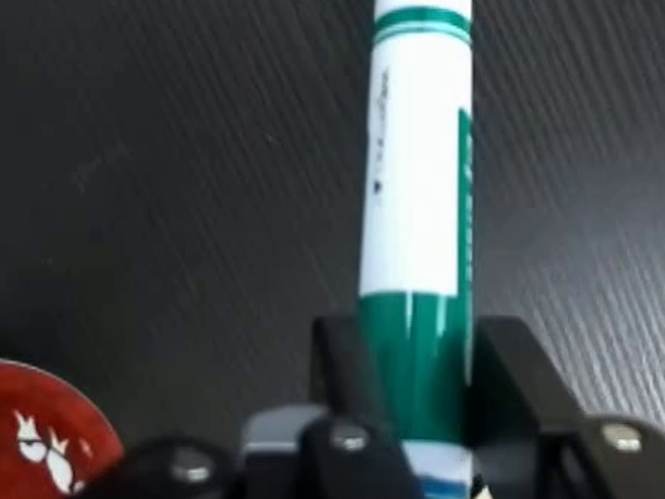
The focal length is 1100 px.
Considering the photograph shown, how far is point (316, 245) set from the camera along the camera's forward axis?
34.3cm

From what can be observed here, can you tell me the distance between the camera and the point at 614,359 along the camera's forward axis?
36.0cm

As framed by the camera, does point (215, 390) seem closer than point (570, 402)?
No

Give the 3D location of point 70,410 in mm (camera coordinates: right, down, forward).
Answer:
(-84, 51, 343)

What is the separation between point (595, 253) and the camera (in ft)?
1.145

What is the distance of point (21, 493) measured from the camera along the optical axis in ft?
0.942

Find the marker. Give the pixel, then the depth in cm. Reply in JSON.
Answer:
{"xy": [417, 163], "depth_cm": 18.5}

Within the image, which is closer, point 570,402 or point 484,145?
point 570,402

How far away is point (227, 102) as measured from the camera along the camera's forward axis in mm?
328

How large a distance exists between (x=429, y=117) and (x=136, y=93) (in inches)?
6.23

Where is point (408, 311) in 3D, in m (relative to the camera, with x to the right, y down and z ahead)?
(0.012, 0.010, 0.175)

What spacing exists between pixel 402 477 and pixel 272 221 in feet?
0.737

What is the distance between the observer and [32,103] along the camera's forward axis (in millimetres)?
325

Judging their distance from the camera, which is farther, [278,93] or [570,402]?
[278,93]

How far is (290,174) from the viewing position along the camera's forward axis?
1.102 ft

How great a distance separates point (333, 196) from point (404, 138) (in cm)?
15.1

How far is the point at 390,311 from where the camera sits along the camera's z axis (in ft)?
0.575
